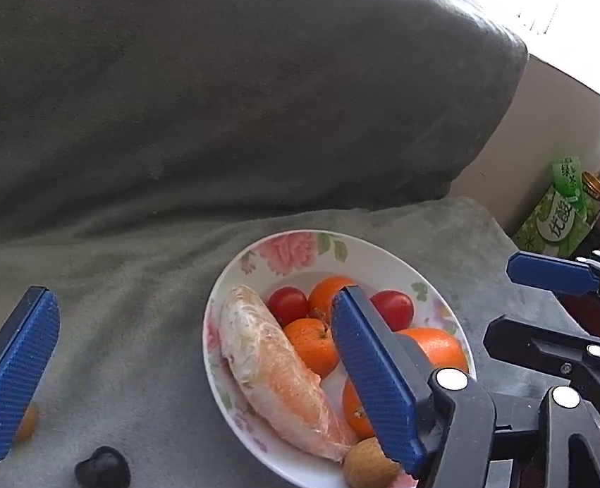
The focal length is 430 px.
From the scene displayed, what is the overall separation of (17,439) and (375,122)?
0.332 meters

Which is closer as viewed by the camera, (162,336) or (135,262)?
(162,336)

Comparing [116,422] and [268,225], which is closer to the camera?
[116,422]

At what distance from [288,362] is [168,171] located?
0.516 ft

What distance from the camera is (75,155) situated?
23.3 centimetres

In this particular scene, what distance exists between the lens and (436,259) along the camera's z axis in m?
0.384

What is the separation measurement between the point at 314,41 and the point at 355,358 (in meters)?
0.221

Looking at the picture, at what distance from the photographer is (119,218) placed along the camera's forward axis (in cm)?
28.3

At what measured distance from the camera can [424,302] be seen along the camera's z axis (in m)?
0.301

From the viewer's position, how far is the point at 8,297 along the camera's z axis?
0.655 feet

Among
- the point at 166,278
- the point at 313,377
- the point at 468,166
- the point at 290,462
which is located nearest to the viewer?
the point at 290,462

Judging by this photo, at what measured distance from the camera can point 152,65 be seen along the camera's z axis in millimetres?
217

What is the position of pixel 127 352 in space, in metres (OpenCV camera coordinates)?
(-0.089, 0.061, 0.214)

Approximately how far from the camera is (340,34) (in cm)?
26.7

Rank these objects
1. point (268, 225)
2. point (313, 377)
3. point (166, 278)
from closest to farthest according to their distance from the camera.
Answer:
point (313, 377), point (166, 278), point (268, 225)

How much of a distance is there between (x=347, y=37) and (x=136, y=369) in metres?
0.247

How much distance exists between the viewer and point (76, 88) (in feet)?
0.664

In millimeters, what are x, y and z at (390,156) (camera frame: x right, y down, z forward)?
(87, -78, 394)

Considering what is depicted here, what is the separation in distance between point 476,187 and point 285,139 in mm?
383

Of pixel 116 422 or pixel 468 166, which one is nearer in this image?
pixel 116 422

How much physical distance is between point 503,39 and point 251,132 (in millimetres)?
281

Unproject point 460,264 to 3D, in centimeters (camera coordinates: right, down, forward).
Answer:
(15.4, 2.3, 39.5)

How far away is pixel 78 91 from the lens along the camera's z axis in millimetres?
205
